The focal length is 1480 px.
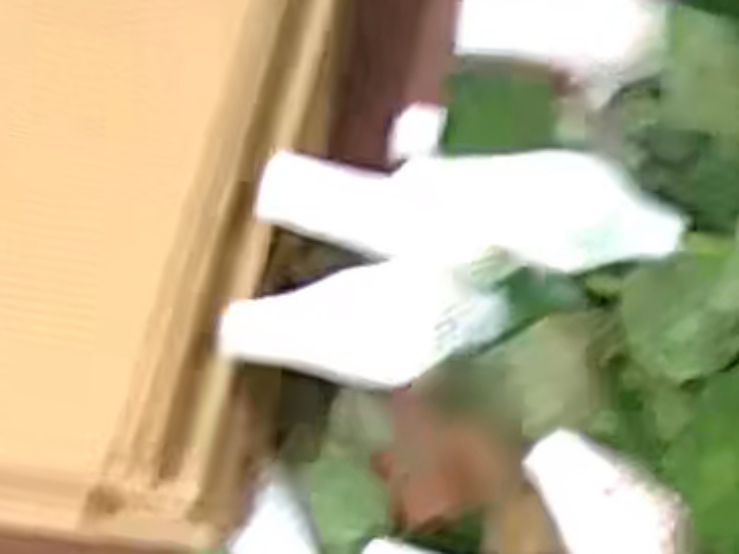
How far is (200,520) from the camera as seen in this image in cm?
43.2

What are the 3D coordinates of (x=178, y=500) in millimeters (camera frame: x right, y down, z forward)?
(-55, 64, 420)

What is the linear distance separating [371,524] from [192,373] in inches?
3.54

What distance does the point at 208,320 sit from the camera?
0.432 m

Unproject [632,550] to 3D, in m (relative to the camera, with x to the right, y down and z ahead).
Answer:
(0.073, 0.076, 0.410)

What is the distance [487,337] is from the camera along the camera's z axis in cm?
43.5

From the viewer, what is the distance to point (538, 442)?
1.384 feet

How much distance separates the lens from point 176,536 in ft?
1.412

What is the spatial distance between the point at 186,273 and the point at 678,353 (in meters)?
0.143

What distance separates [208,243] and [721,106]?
0.527 feet

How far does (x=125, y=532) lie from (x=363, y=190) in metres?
0.122

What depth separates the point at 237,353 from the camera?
42.9 centimetres

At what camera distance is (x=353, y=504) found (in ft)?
1.583

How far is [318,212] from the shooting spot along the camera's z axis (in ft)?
1.459

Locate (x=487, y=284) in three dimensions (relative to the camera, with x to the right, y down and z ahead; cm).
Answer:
(3.4, 0.2, 43.0)

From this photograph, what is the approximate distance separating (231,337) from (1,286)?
223 millimetres

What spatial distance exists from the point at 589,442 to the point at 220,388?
0.352 feet

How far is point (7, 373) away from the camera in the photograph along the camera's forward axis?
0.620 metres
